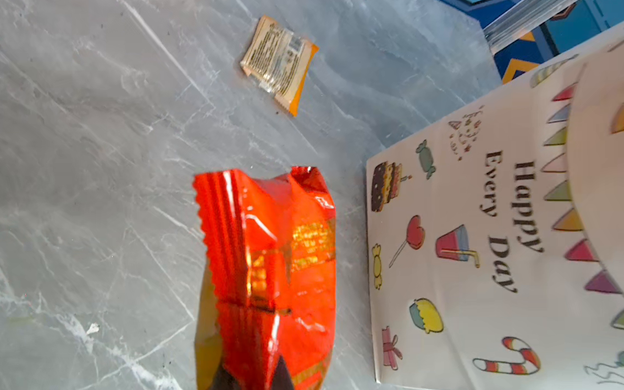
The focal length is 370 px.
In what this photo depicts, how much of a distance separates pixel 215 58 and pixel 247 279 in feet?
1.08

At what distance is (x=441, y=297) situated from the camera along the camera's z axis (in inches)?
11.67

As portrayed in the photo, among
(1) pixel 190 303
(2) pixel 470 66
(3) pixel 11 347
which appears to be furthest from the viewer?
(2) pixel 470 66

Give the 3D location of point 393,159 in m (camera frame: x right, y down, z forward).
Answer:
(0.079, -0.035, 0.392)

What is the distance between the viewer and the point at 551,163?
0.23 m

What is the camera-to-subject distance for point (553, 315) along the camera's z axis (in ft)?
0.75

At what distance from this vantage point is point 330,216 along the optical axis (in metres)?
0.14

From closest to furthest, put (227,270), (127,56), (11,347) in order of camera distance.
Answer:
(227,270) < (11,347) < (127,56)

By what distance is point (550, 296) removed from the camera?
0.23 m

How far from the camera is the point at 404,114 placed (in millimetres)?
537

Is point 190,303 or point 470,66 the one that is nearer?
point 190,303

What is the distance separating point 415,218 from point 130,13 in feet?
1.03

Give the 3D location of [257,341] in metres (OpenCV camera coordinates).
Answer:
(-0.013, 0.031, 0.085)

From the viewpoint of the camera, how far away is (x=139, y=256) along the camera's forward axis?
0.27 meters

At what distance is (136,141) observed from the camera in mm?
290

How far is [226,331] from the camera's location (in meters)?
0.09

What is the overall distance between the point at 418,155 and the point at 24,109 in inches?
12.91

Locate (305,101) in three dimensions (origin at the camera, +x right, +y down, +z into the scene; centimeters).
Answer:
(-1.0, -10.3, 42.7)

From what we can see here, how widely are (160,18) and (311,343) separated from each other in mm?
338

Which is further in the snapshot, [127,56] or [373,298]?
[373,298]

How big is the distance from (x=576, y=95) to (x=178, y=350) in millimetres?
294

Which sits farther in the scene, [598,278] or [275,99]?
[275,99]
